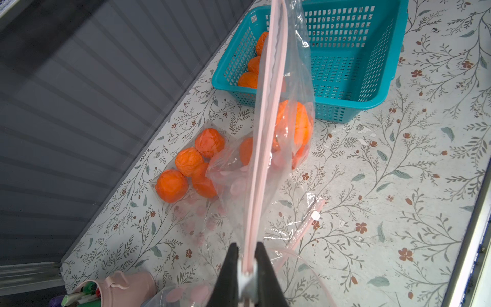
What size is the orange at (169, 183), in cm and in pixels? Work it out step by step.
Physical size ≈ 6.9 cm
Edge pixels: (160, 175), (182, 196)
Size in pixels = √((182 − 160)² + (196 − 175)²) = 30 px
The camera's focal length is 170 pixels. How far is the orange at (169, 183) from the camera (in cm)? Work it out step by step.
Depth = focal length × physical size / size in pixels = 170 × 6.9 / 30 = 39.1 cm
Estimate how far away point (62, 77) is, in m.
0.384
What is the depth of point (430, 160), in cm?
30.1
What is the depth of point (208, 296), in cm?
31.8
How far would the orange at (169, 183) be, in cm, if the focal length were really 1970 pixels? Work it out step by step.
Depth = focal length × physical size / size in pixels = 1970 × 6.9 / 30 = 453.1 cm
